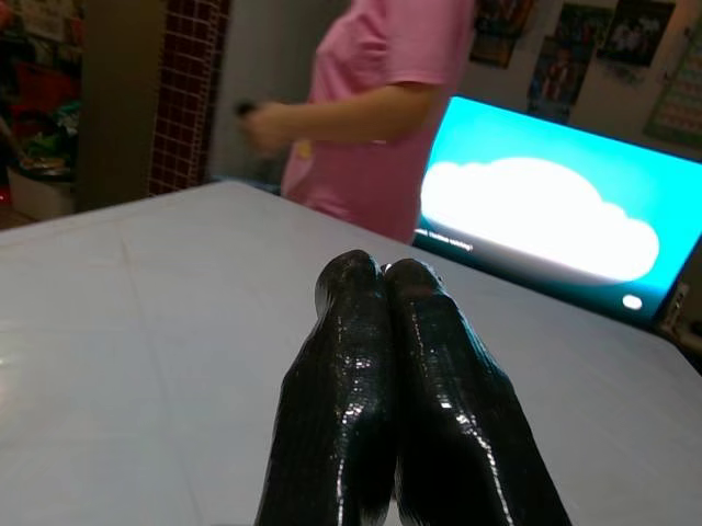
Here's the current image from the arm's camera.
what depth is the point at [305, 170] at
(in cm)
92cm
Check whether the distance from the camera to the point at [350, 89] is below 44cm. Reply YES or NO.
NO
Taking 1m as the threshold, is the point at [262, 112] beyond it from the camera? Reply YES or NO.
NO
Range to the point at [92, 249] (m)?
0.45m
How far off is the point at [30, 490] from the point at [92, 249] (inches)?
11in
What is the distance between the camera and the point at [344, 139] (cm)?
83cm
